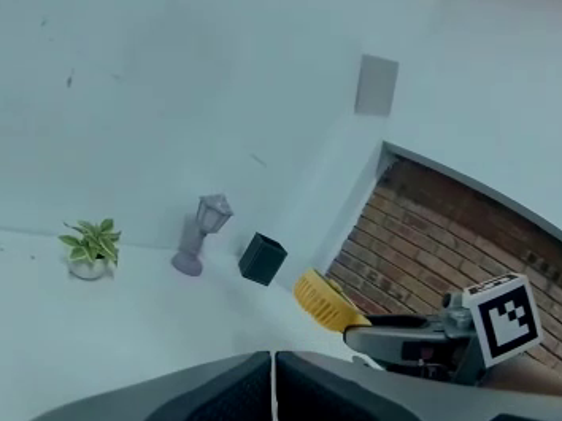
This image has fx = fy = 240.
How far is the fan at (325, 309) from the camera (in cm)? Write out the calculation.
Physical size ≈ 4.3 cm
Edge pixels: (315, 320), (342, 293)
Size in pixels = √((342 - 315)² + (320 - 293)²) = 38 px
Depth = focal length · physical size / size in pixels = 240 · 4.3 / 38 = 27.2 cm
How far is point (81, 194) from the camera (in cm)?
35.2
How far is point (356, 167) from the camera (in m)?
0.863
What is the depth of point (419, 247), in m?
0.883
